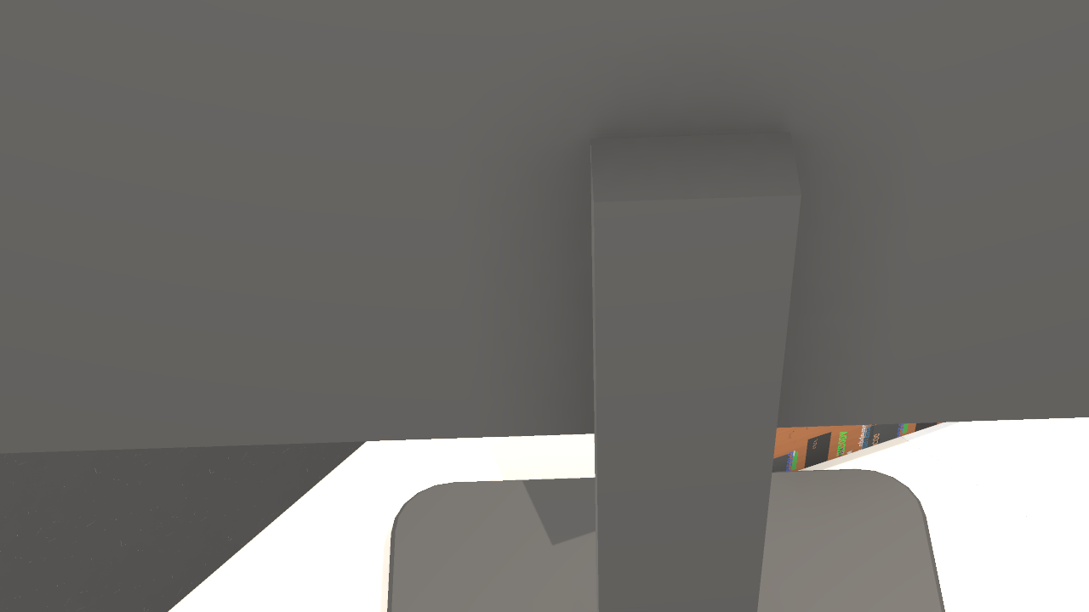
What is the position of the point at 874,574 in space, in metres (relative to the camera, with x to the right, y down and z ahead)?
(0.131, 0.107, 0.713)

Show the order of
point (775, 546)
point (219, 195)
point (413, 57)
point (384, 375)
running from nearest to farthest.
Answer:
point (413, 57)
point (219, 195)
point (384, 375)
point (775, 546)

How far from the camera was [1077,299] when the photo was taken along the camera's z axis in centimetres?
54.5

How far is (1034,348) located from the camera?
56.1cm

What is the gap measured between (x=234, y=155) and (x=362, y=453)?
0.299 meters

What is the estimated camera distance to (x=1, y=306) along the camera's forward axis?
538 mm

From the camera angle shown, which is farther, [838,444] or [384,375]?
[838,444]

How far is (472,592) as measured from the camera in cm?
71.2

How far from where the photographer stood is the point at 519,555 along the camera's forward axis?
2.374ft

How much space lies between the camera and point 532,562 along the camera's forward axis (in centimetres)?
72.1

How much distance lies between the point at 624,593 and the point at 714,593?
3.1cm

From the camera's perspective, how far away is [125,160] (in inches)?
19.50

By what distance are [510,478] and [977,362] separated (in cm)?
25.5

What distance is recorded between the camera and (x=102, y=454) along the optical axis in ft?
3.334

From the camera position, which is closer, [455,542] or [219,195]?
[219,195]

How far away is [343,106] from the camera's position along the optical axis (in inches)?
19.00

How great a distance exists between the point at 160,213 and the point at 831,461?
35.6 cm

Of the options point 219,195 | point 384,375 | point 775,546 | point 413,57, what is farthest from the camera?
point 775,546

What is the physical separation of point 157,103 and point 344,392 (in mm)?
128

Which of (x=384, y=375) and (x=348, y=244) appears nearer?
(x=348, y=244)

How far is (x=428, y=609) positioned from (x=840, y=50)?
32.6 cm

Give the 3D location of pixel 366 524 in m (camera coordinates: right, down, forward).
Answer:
(-0.075, 0.091, 0.749)

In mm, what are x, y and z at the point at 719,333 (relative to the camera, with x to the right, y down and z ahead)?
(50, 8, 513)
